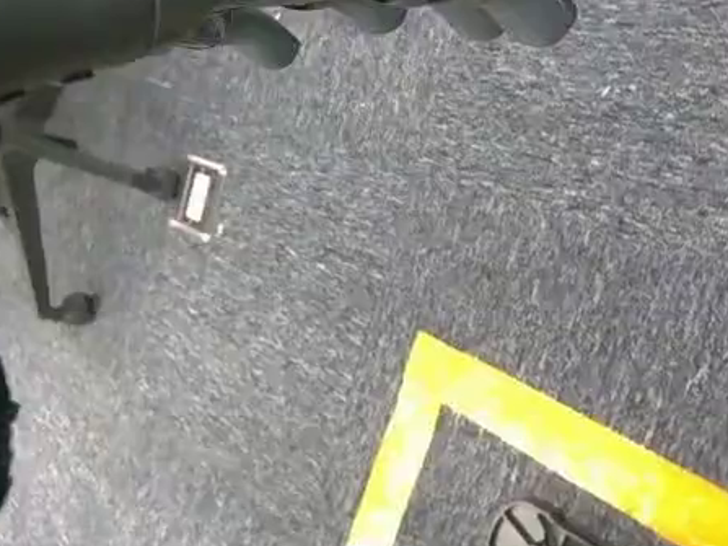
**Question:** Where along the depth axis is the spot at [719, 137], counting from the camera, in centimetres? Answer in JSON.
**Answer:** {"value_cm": 49.9}

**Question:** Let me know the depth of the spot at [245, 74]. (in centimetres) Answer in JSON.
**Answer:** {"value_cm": 91.0}

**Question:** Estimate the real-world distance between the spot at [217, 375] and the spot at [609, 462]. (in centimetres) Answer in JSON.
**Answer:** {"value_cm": 52.8}

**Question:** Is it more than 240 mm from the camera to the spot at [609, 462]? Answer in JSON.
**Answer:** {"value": true}

